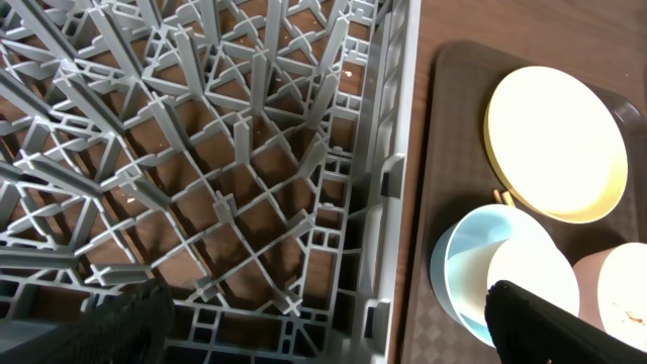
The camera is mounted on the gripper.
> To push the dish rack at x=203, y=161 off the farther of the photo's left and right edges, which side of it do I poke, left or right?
left
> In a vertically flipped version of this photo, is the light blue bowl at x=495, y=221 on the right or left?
right
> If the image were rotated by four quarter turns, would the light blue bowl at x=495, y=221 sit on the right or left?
right
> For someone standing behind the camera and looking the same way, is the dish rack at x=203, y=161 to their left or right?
left
